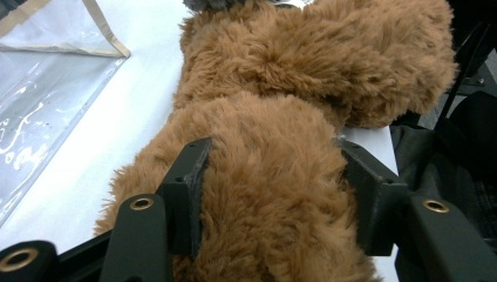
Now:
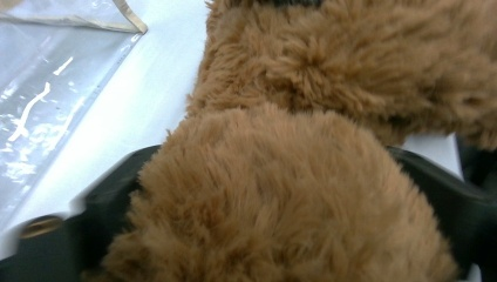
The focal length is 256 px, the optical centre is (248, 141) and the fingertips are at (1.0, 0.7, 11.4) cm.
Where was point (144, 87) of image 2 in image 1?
[132, 101]
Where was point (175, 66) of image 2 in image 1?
[156, 84]
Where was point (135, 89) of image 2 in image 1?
[120, 105]
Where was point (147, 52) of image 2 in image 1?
[130, 73]
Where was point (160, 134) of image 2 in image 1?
[145, 139]
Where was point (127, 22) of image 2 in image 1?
[112, 48]
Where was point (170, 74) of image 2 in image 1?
[152, 91]
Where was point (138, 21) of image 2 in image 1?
[123, 47]
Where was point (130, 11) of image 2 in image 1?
[115, 38]
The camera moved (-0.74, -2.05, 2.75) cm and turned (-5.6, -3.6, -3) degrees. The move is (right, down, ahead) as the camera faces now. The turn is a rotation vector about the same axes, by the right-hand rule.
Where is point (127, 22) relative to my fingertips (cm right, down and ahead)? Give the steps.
Same point in image 1: (112, 48)
Lens distortion: small
Corrected for the turn = (112, 48) rotated by (5.6, 3.6, 3) degrees = (132, 15)
Disparity in y = 15 − 22 = -7 px, too small to triangulate
Depth ≈ 28.2 cm
Right of the camera ≈ -13.6 cm
Down from the camera ≈ -13.2 cm
From the fingertips = (right, down, depth) − fingertips = (-13.6, -13.2, 28.2) − (1.0, 0.7, 11.4) = (-14.6, -13.9, 16.8) cm
Between the fingers? no
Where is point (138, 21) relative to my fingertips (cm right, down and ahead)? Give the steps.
Same point in image 1: (123, 47)
Lens distortion: small
Corrected for the turn = (123, 47) rotated by (5.6, 3.6, 3) degrees = (143, 14)
Disparity in y = 14 − 21 = -7 px, too small to triangulate
Depth ≈ 27.3 cm
Right of the camera ≈ -11.9 cm
Down from the camera ≈ -12.9 cm
From the fingertips = (right, down, depth) − fingertips = (-11.9, -12.9, 27.3) − (1.0, 0.7, 11.4) = (-12.9, -13.6, 15.9) cm
Between the fingers? no
